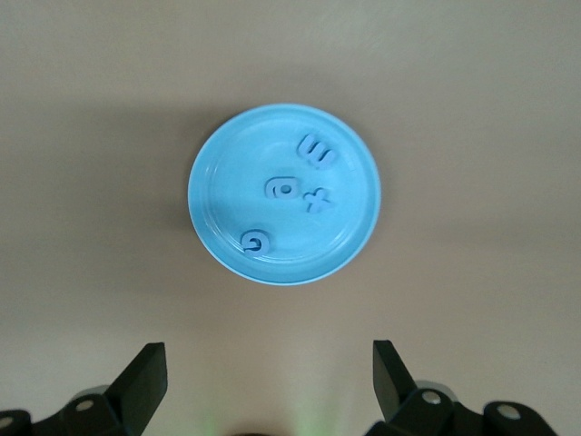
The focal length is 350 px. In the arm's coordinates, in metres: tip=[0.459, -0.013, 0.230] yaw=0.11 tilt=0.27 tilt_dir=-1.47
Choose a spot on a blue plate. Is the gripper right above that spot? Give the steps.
Blue plate: pixel (285, 191)
Where the gripper would land: (280, 195)
Offset right in the image ≈ 0.005 m
Offset up in the image ≈ 0.003 m
Image right, in the arm's axes = (cos(yaw), sin(yaw)) = (cos(0.11), sin(0.11)) = (0.994, 0.110)
Image up, in the arm's axes = (-sin(yaw), cos(yaw)) = (-0.110, 0.994)
Move = offset right * image right + offset up * image up = 0.005 * (0.994, 0.110) + 0.003 * (-0.110, 0.994) = (0.005, 0.004) m
Goal = tip + move = (0.459, -0.013) + (0.005, 0.004) = (0.464, -0.009) m
Length of the move = sqrt(0.005^2 + 0.004^2) = 0.006 m
Lined up (within 0.02 m)? 0.006 < 0.02, so yes
